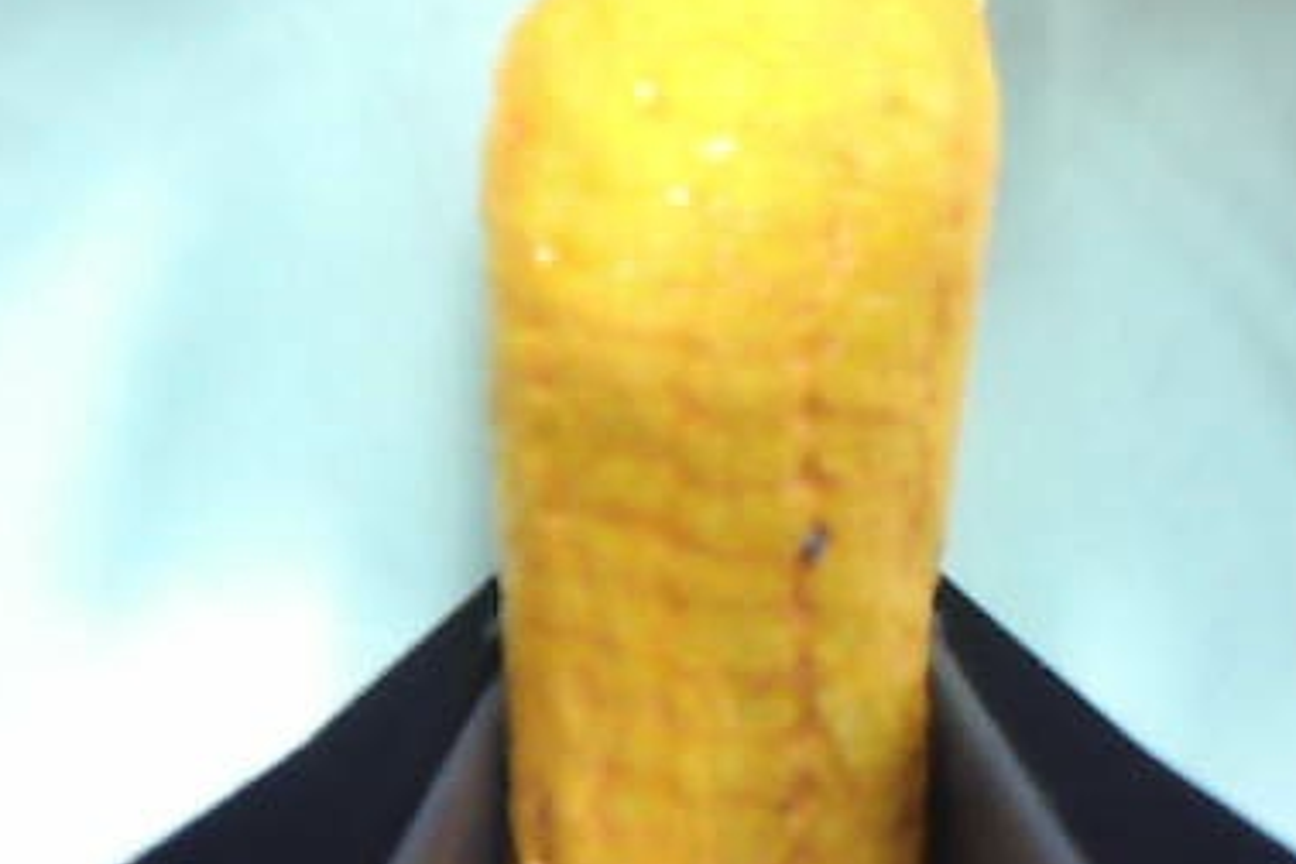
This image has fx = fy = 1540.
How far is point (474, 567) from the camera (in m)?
0.150
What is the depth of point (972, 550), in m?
0.151
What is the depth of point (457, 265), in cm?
14.7
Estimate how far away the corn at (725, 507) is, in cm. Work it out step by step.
Real size: about 3.2 cm
Edge pixels: (498, 507), (947, 507)
Size in pixels = 947 - 498 = 449 px
Depth = focal length * real size / size in pixels = 1540 * 3.2 / 449 = 11.0 cm
